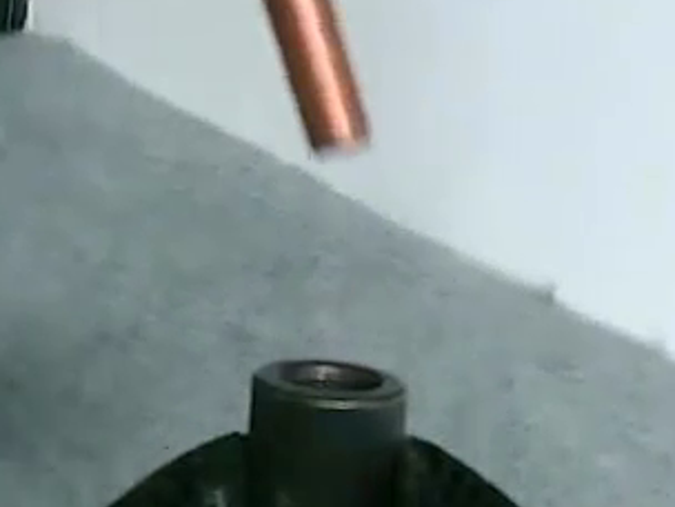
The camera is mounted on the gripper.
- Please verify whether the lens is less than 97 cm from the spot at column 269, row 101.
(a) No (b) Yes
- b
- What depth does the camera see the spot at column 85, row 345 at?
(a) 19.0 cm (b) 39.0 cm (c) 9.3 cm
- b
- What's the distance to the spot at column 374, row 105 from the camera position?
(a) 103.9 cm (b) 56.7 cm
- b
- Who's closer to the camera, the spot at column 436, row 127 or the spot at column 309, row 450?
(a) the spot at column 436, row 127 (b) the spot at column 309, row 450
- b
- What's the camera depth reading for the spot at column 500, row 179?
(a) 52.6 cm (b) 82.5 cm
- a
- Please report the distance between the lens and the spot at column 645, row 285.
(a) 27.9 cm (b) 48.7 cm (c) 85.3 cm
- b
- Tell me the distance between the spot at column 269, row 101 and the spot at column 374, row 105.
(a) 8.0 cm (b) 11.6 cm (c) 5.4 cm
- a
